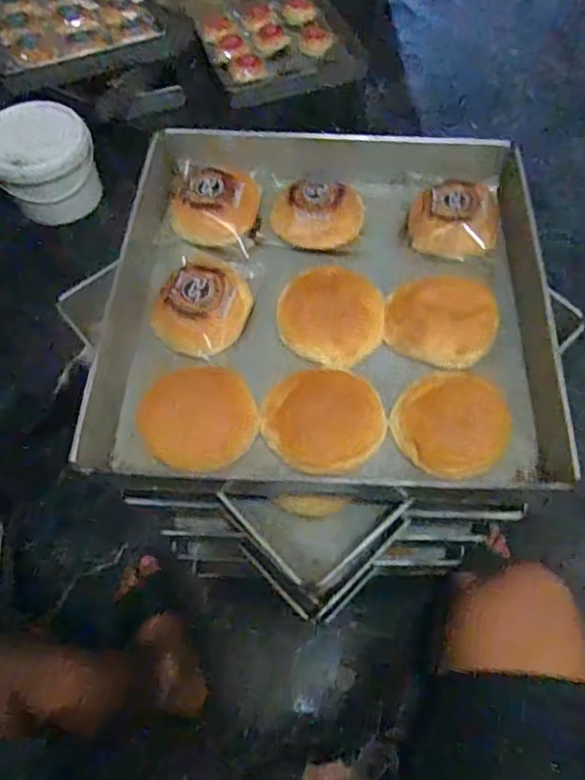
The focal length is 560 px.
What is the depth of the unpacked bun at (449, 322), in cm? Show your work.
Edge pixels: (385, 322), (500, 322)
Actual span: about 11.5 cm
Apparent span = 500 - 385 = 115 px
Depth = focal length * actual span / apparent span = 560 * 11.5 / 115 = 56.0 cm
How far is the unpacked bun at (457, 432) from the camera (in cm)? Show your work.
Edge pixels: (389, 425), (511, 425)
Actual span: about 11.1 cm
Apparent span = 511 - 389 = 122 px
Depth = focal length * actual span / apparent span = 560 * 11.1 / 122 = 51.0 cm
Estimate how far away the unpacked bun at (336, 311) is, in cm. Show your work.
Edge pixels: (276, 317), (385, 317)
Actual span: about 11.0 cm
Apparent span = 385 - 276 = 109 px
Depth = focal length * actual span / apparent span = 560 * 11.0 / 109 = 56.5 cm
